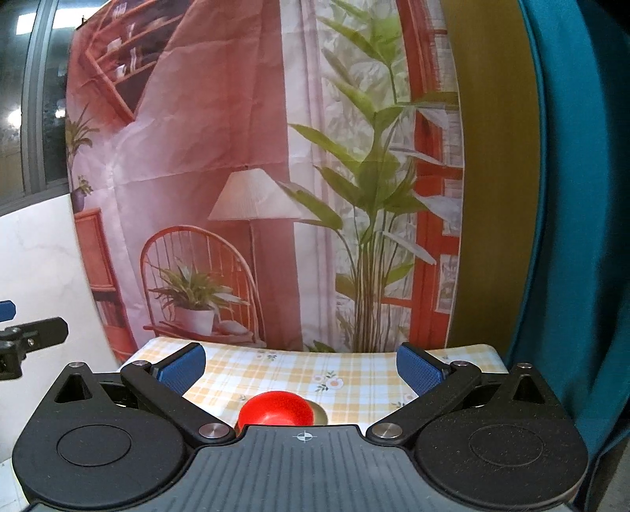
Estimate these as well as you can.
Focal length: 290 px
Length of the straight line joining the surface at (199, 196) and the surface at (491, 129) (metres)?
0.749 m
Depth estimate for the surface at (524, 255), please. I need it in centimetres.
60.1 cm
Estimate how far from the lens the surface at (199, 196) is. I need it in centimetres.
71.0 cm
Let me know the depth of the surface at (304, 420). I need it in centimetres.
44.1 cm
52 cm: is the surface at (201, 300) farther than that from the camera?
yes
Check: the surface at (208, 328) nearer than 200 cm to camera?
yes
